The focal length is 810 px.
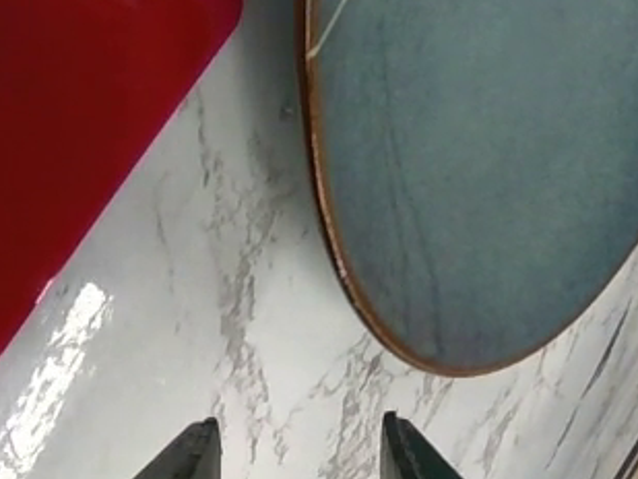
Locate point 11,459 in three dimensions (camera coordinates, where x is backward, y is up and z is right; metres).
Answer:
(-0.153, -0.043, -0.060)

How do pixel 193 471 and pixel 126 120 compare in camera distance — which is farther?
pixel 126 120

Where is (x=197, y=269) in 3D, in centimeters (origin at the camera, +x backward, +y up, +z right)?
(-17.6, -0.7, -2.6)

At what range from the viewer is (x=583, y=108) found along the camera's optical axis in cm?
26.7

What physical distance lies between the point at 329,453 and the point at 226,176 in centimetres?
10.2

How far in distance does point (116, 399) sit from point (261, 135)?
0.212ft

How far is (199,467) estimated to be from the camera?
0.12 meters

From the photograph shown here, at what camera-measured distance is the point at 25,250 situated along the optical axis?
0.468 ft

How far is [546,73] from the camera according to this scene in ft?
0.80

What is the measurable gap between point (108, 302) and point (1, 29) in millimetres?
55

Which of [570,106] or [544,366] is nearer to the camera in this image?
[570,106]

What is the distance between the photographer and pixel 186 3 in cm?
15.3

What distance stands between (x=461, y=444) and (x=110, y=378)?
0.571ft

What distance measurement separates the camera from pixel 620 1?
263mm

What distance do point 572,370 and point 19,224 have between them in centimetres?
28.3

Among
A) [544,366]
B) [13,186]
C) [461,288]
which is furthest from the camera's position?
[544,366]

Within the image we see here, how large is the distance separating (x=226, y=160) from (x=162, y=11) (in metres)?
0.03

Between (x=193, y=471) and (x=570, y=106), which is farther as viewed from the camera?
(x=570, y=106)

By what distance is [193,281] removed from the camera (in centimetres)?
17.5

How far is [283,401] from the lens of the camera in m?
0.21

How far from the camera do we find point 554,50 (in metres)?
0.24

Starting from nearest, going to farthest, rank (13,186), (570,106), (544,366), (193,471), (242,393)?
(193,471) < (13,186) < (242,393) < (570,106) < (544,366)

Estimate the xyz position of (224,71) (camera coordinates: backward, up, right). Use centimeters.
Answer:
(-16.5, 3.3, -1.9)
